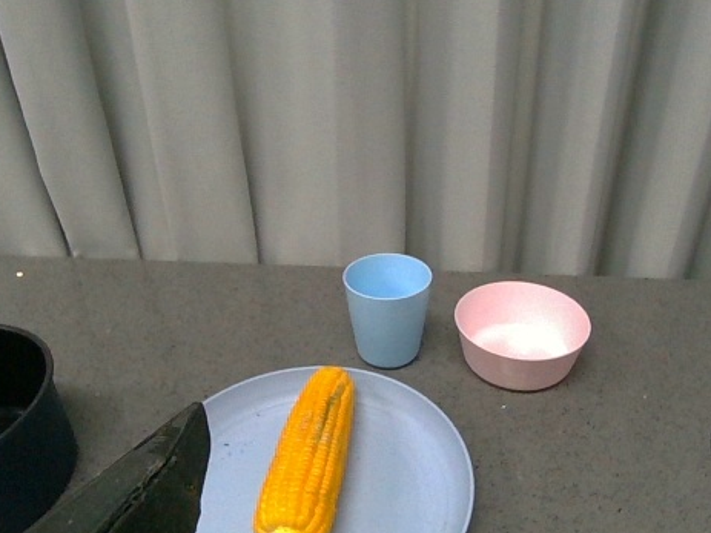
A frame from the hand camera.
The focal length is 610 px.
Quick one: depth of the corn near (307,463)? 391 mm
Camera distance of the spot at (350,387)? 484 mm
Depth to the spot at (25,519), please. 418 mm
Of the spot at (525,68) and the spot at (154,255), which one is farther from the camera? the spot at (154,255)
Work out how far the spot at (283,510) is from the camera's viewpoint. 364 mm
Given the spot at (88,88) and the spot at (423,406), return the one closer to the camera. the spot at (423,406)
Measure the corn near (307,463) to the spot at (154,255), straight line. 446 mm
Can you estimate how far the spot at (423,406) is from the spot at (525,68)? 370 mm
